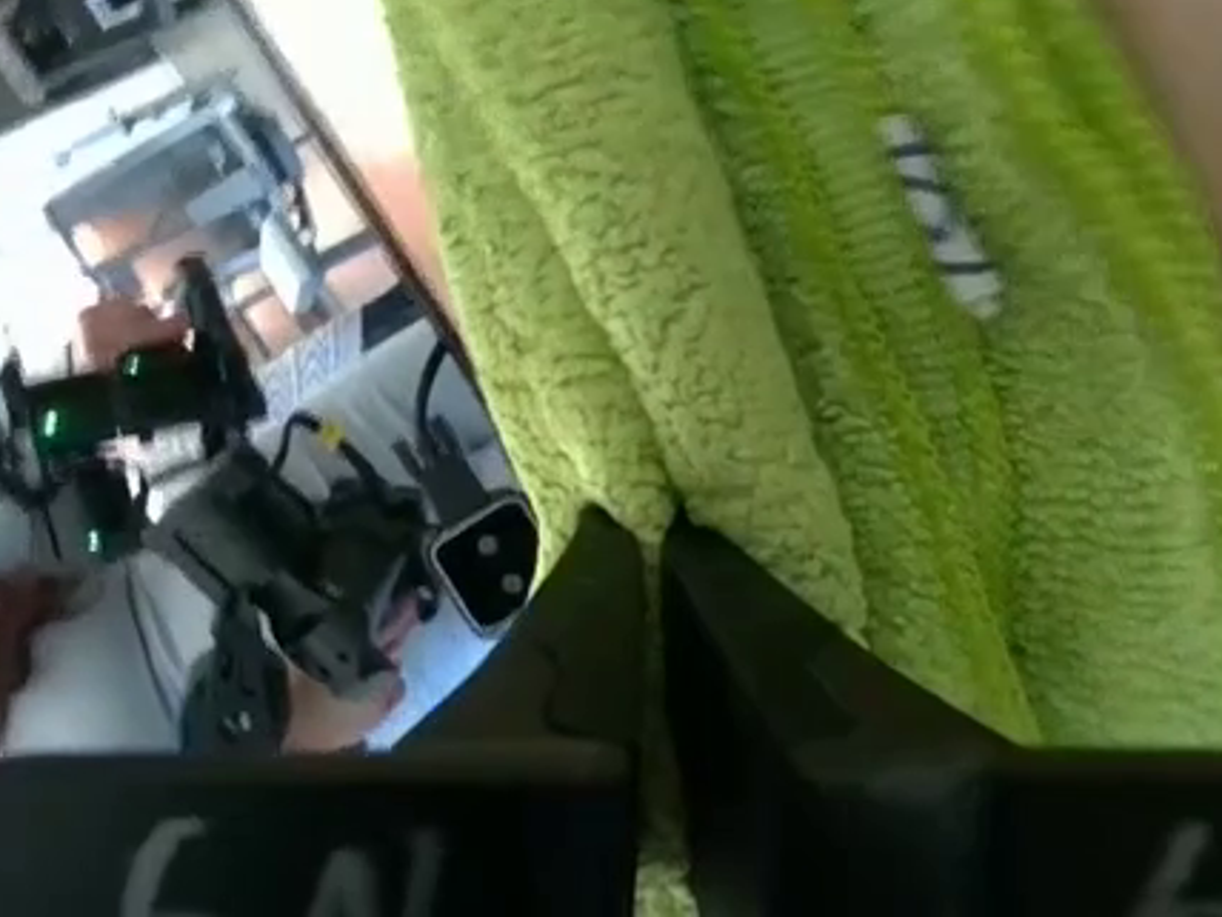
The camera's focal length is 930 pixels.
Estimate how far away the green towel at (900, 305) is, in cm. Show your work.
Real size ≈ 6.7 cm
Edge pixels: (514, 457), (1195, 190)
Size in the image = √((1195 - 514)² + (457 - 190)²) = 731 px
Distance = focal length × real size / size in the image = 930 × 6.7 / 731 = 8.5 cm
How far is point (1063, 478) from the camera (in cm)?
9.0
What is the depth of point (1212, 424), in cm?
8.3
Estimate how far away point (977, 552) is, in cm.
9.4
